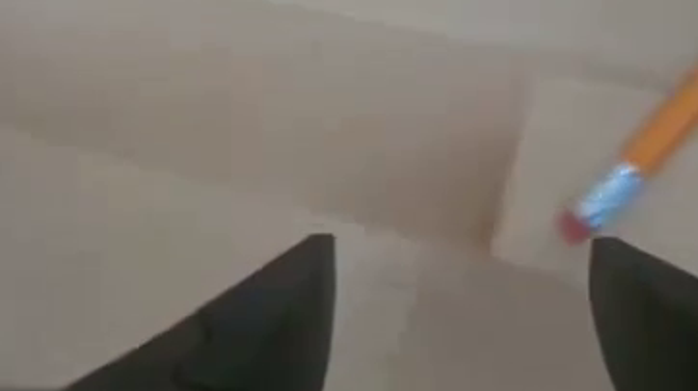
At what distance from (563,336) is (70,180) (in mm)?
136

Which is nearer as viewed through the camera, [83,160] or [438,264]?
[438,264]

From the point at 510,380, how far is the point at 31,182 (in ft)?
0.456

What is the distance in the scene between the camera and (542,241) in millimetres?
142

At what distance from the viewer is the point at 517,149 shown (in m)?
0.142

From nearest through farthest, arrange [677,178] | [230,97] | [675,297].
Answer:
1. [675,297]
2. [677,178]
3. [230,97]

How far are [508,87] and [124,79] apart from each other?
102 millimetres

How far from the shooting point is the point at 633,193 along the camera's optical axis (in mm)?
135

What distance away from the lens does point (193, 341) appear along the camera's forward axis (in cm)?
6.8

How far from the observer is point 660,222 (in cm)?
13.3

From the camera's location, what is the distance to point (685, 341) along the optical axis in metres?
0.070

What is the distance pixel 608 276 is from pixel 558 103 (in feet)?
0.195

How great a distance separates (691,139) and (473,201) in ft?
0.167

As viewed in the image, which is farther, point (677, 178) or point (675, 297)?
point (677, 178)

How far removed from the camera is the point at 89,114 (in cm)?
17.7

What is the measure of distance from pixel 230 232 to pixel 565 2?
100 millimetres

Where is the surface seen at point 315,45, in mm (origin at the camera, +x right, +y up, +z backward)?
(-8, 38, -156)

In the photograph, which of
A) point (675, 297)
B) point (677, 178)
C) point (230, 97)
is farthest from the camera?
point (230, 97)

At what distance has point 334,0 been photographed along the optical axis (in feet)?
0.506

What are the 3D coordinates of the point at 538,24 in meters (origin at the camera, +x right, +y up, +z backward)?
(0.044, 0.040, -0.139)

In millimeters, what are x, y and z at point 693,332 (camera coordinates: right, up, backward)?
(39, -16, -68)

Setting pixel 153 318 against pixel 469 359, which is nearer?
pixel 469 359

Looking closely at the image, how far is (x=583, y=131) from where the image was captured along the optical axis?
137 mm
